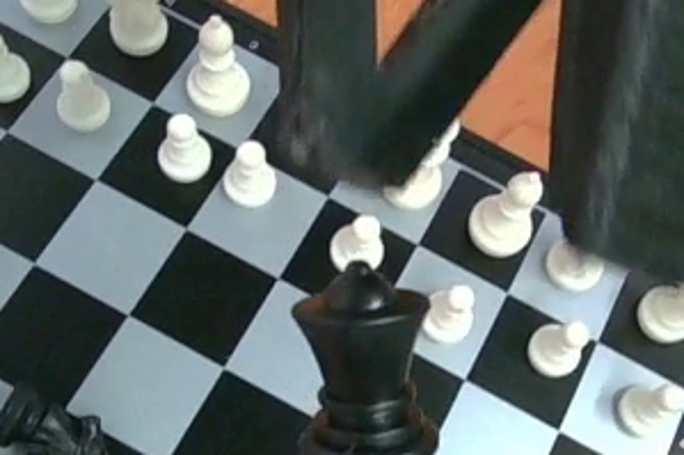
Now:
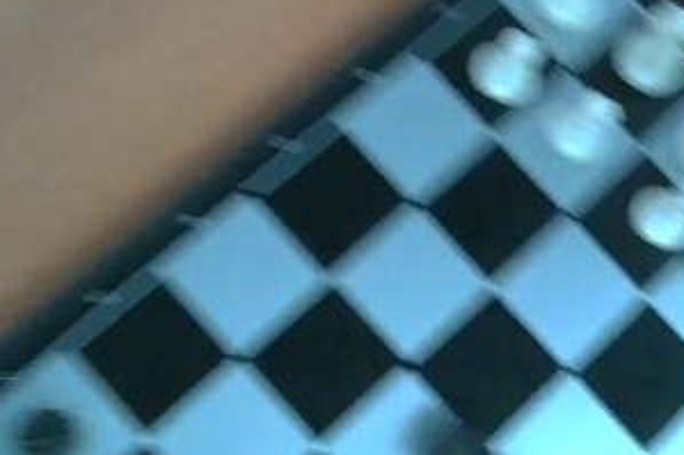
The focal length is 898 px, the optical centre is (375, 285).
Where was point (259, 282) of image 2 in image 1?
out of view
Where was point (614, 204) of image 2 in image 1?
[140, 158]
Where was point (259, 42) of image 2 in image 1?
out of view
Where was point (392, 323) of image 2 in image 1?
out of view
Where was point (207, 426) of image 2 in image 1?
out of view
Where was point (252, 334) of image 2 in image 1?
out of view
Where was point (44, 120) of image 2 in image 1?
out of view
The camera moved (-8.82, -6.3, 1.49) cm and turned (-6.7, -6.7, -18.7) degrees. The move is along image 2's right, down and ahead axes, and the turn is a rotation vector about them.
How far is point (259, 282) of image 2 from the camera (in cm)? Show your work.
Same point in image 1: out of view, so can't triangulate
Depth by eye ≈ 24.1 cm
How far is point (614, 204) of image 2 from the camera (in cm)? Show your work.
Same point in image 1: (140, 158)
Lens distortion: small
Without the rotation = (140, 158) rotated by (6.7, 6.7, 18.7) degrees = (313, 1)
Parallax in x = 313 - 614 = -301 px
Pixels from centre = 313 - 375 = -62 px
Depth = (focal length * move right - pixels from centre * move ahead) / parallax = (898 * (-8.82) - (-62) * 1.49) / (-301) = (-7920.36 - (-92.38)) / (-301) = -7827.98 / (-301) = 26.0 cm
